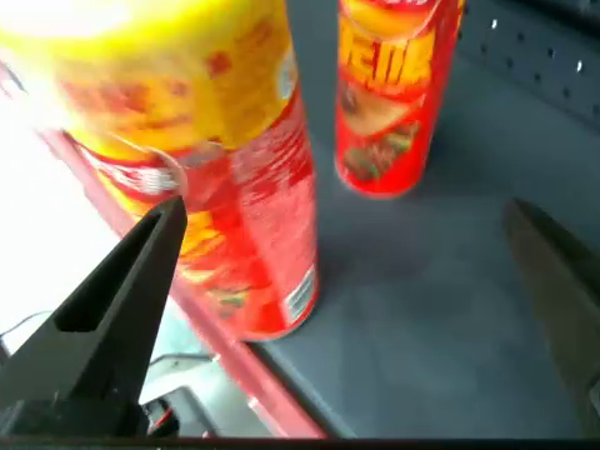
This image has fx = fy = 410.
### Figure out whether pixel (168, 268) or pixel (574, 218) is nearer the camera.
pixel (168, 268)

### Figure out whether pixel (566, 243) or pixel (383, 383) is nearer the camera.
pixel (566, 243)

### Figure out whether pixel (406, 223) or pixel (361, 50) is nearer the camera.
pixel (361, 50)

